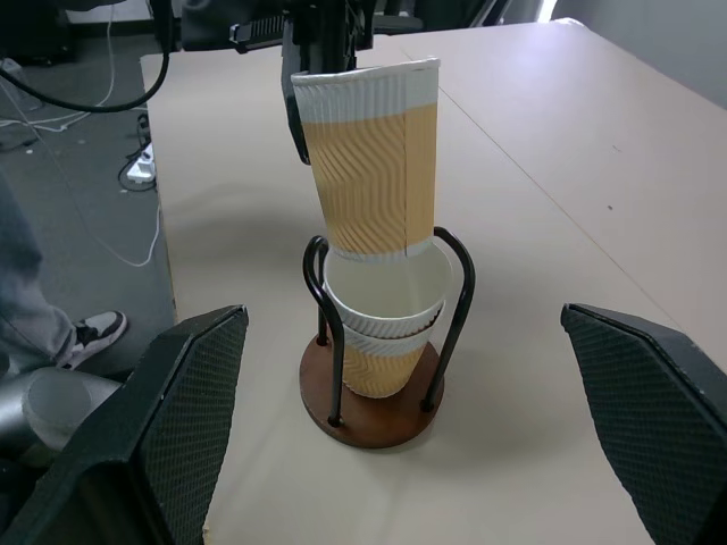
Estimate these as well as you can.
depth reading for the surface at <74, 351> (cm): 112.2
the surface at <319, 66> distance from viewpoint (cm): 22.8
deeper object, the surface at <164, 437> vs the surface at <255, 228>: surface at <255, 228>
